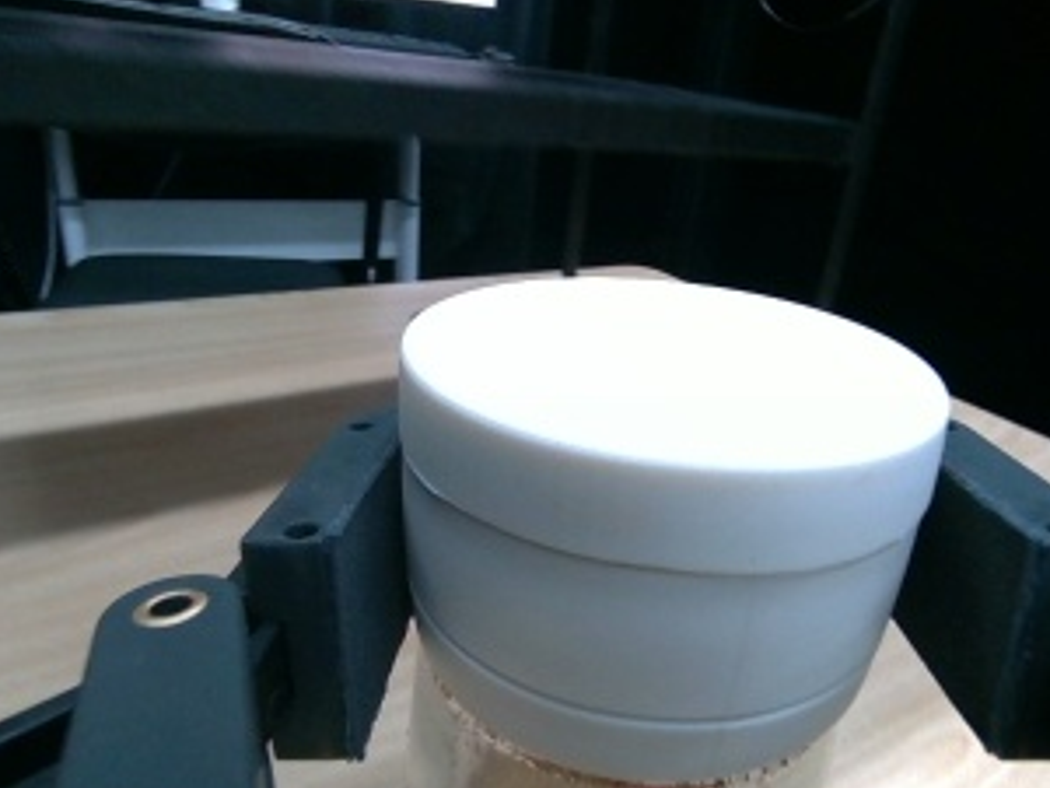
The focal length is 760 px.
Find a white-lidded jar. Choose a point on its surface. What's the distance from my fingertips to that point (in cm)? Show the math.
Where the fingertips would meet: pixel (632, 464), depth ~ 11.4 cm
White-lidded jar: pixel (673, 436), depth ~ 6.4 cm
Ahead = object depth - fingertip depth = 6.4 - 11.4 = -5.0 cm
Right of the fingertips ~ -0.1 cm
Down from the fingertips ~ -0.6 cm
Distance = sqrt(ahead**2 + right**2 + down**2) = sqrt((-5.0)**2 + (-0.1)**2 + (-0.6)**2) = 5.0 cm
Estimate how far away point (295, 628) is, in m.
0.071
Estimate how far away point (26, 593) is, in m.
0.261
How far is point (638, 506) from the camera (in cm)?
6.2
